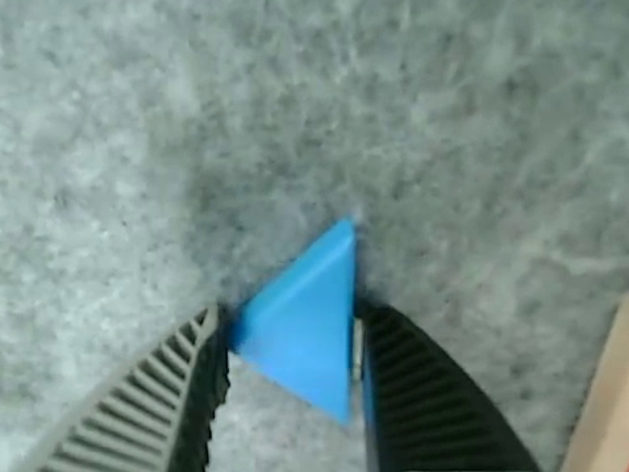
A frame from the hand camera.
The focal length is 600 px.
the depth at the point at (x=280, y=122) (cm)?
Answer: approx. 9.8 cm
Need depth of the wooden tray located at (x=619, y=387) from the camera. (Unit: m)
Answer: approx. 0.124 m
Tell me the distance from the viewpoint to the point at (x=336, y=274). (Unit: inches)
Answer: approx. 4.1 in
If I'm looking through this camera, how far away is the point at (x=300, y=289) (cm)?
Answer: approx. 10.5 cm
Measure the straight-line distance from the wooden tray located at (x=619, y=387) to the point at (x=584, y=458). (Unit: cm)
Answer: approx. 2.1 cm
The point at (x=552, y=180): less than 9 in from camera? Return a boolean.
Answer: true
